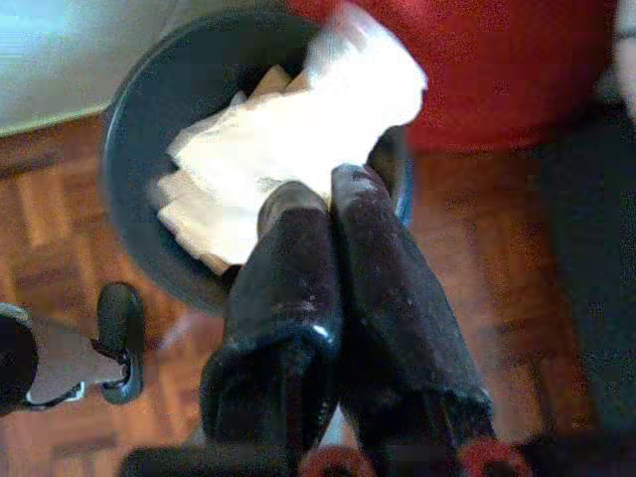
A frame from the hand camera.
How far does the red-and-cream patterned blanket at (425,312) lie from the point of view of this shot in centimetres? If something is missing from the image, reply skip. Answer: skip
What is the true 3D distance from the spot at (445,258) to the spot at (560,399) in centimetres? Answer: about 29.8 centimeters
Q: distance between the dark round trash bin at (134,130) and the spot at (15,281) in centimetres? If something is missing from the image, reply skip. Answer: about 46.9 centimeters
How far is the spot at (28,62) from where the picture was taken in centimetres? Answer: about 51.8 centimeters
